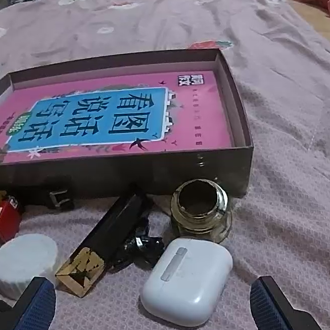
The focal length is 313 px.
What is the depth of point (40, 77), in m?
0.400
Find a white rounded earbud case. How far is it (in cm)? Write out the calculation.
Location: (187, 280)
Endpoints: (154, 266), (220, 295)
Span in the image = √((220 − 154)² + (295 − 266)²) = 72 px
Actual span ≈ 4.2 cm
Distance from the camera = focal length × actual span / span in the image = 313 × 4.2 / 72 = 18.3 cm
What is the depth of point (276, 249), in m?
0.191
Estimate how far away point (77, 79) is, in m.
0.398
